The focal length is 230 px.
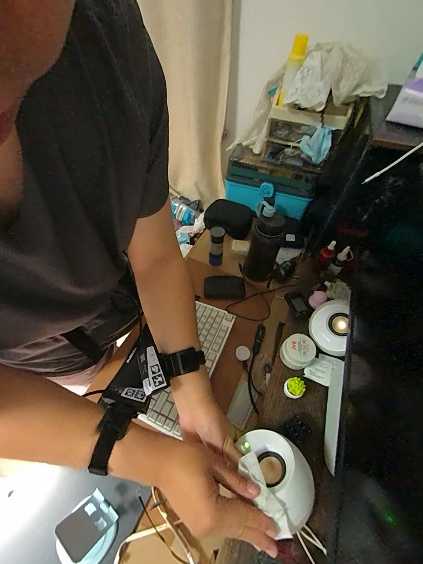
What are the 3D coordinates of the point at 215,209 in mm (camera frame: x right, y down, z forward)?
(14, -254, 814)

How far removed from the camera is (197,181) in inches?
42.46

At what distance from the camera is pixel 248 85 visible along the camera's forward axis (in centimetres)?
79.1

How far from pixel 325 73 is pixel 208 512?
2.896 ft

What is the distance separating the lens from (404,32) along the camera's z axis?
1.766 feet

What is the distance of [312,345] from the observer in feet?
1.527

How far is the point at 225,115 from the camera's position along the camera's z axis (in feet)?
2.965

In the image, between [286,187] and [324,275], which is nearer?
[324,275]

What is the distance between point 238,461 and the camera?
0.320 metres

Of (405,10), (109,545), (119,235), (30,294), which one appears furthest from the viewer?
(405,10)

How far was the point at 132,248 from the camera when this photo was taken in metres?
0.378

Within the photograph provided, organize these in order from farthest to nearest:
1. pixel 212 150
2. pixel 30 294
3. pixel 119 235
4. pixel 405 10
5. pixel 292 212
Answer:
pixel 212 150 > pixel 292 212 > pixel 405 10 > pixel 119 235 > pixel 30 294

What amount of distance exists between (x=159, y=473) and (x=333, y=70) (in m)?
0.898

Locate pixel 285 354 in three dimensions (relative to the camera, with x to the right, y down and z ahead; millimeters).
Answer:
(150, 148, 472)

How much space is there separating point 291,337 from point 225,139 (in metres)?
0.858

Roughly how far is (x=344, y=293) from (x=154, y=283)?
0.483 metres

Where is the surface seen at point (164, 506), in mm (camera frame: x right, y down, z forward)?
(-86, 404, 418)

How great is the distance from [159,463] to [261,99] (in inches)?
37.33

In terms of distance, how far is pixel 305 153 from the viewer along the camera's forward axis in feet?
2.352

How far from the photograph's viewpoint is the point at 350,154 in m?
0.667

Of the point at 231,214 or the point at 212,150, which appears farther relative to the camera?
the point at 212,150

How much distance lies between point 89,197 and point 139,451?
31.5 cm

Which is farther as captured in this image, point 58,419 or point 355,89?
point 355,89
